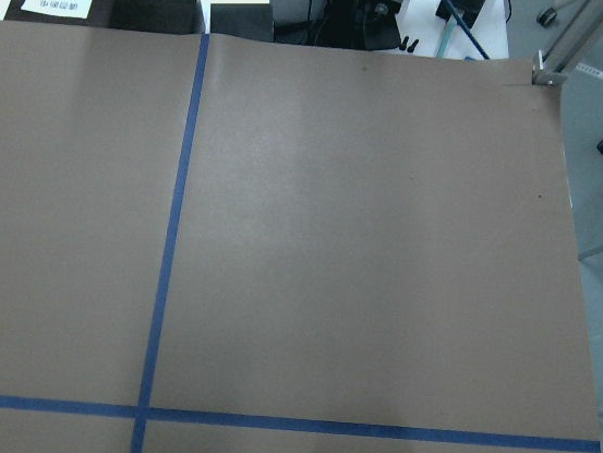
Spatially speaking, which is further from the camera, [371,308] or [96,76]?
[96,76]

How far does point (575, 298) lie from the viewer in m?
0.48

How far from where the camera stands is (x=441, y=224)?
49.4 centimetres

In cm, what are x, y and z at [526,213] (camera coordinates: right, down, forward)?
(22.4, -1.3, 50.5)

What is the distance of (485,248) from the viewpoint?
0.49 m

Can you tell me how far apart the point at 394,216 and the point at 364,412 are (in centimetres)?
18.3

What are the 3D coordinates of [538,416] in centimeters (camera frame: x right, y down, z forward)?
(20.7, 16.6, 44.0)

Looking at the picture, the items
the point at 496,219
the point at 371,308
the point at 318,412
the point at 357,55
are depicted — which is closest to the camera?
the point at 318,412

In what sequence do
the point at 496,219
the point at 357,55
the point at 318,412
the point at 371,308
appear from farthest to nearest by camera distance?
the point at 357,55 > the point at 496,219 > the point at 371,308 > the point at 318,412

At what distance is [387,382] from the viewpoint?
1.443 feet

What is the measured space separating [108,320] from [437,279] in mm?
302

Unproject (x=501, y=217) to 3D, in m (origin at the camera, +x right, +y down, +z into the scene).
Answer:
(0.198, -0.009, 0.502)

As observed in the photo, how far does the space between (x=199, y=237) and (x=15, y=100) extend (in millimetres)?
238

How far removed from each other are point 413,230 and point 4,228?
0.38 metres

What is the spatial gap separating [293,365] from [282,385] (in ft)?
0.07

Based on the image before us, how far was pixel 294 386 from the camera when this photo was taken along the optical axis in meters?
0.43

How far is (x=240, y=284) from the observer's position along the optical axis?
1.507 ft

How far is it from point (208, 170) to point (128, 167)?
0.256 feet

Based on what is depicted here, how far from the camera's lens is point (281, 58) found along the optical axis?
54.5 centimetres

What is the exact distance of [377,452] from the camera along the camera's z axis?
1.379 ft

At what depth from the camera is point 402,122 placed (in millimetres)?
529

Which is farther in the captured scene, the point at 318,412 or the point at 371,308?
the point at 371,308
